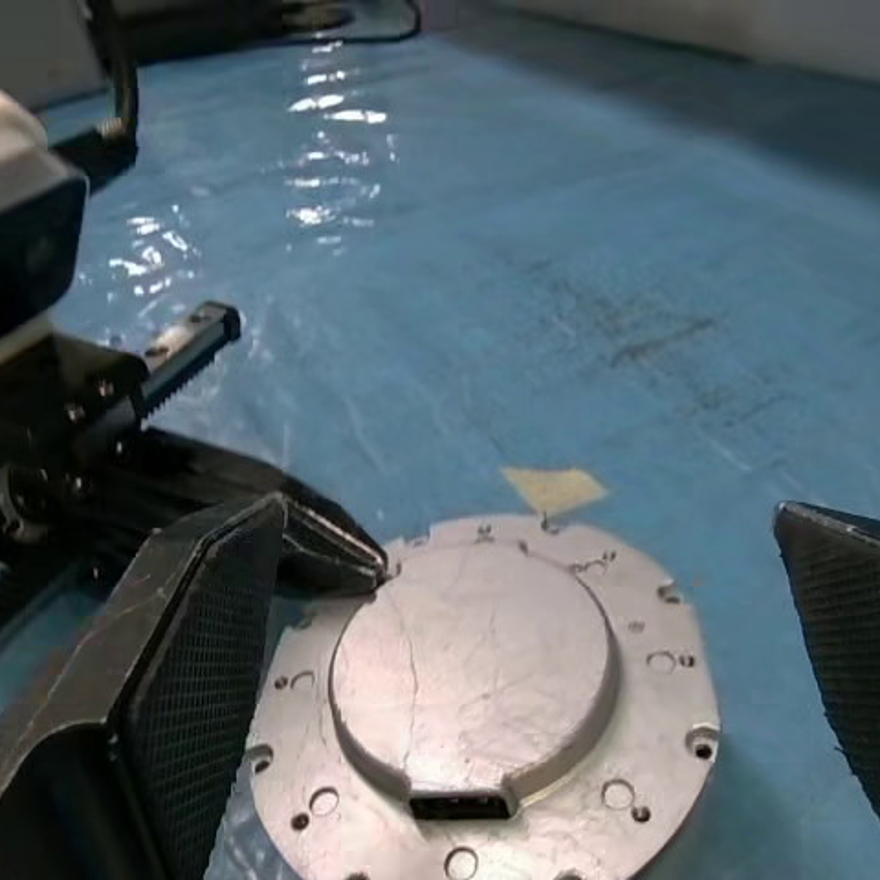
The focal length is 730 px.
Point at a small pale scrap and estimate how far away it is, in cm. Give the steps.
Pixel: (554, 494)
Edge pixels: (517, 491), (607, 491)
Apparent size = 607 - 517 = 90 px
Actual size: about 2.9 cm
Depth = focal length * actual size / apparent size = 730 * 2.9 / 90 = 23.5 cm
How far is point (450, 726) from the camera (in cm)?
12.5
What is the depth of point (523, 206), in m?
0.409
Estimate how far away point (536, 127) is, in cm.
51.5
